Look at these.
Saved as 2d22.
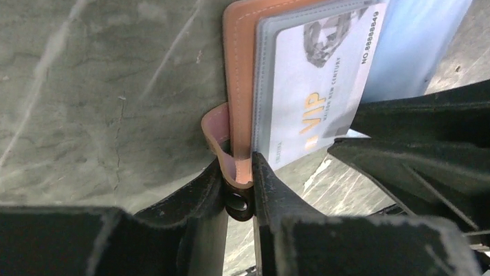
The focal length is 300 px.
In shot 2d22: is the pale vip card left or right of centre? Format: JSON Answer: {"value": "right"}
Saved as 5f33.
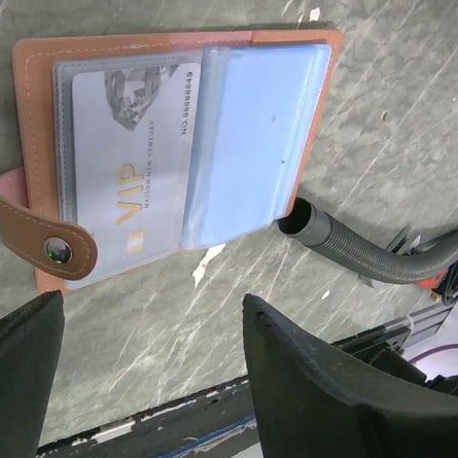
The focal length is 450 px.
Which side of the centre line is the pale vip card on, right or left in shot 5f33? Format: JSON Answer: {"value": "left"}
